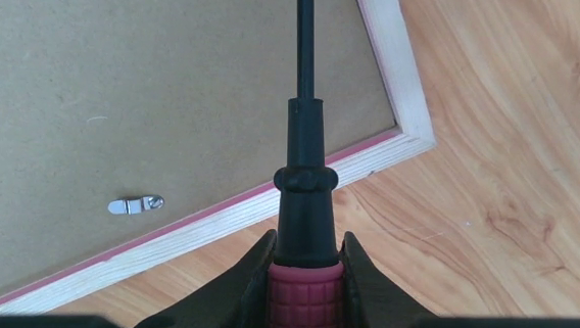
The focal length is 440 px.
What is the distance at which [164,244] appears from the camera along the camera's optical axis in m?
0.219

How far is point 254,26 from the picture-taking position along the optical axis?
0.593ft

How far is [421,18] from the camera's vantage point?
0.645 feet

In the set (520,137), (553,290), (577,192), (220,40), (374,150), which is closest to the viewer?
(220,40)

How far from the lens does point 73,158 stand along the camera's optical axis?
199 millimetres

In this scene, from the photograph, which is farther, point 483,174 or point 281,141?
point 483,174

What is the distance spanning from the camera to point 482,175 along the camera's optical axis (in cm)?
23.9

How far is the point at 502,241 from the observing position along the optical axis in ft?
0.866

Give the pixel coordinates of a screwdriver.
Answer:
(305, 296)

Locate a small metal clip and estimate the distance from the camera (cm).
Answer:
(135, 204), 20.9 cm

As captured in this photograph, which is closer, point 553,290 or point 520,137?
point 520,137

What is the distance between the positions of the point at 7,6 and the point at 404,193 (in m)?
0.194

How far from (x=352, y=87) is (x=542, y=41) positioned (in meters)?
0.100

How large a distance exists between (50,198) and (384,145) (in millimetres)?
154

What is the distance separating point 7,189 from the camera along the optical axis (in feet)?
0.666

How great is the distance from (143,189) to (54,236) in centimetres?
5.0

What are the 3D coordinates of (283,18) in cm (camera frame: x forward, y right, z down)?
(18.1, -0.2, -5.8)

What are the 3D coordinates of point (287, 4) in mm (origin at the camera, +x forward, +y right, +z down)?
(178, 0, -63)

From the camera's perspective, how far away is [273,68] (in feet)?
0.622
